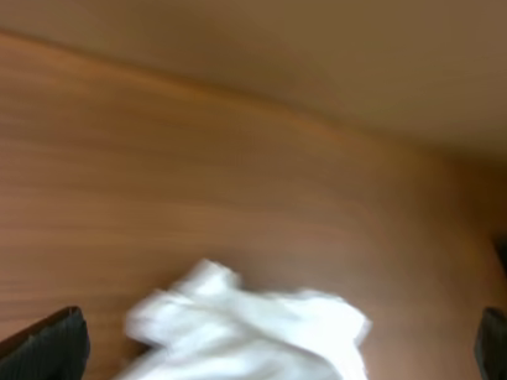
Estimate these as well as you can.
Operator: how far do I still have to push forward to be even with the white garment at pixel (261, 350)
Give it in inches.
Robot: 7.7 inches
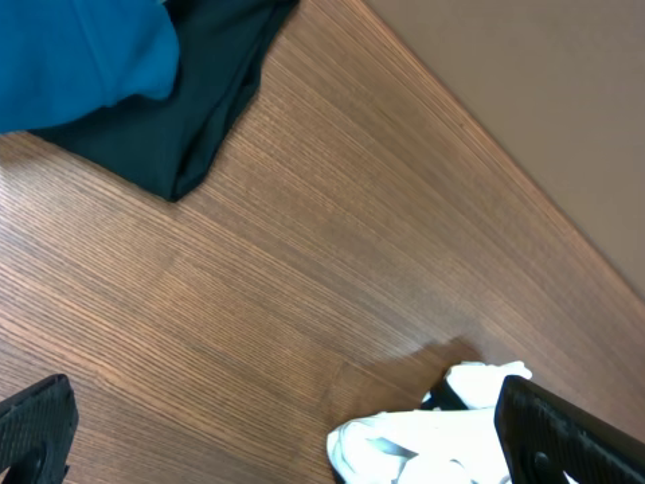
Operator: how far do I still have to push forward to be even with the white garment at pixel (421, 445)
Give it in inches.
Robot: 6.3 inches
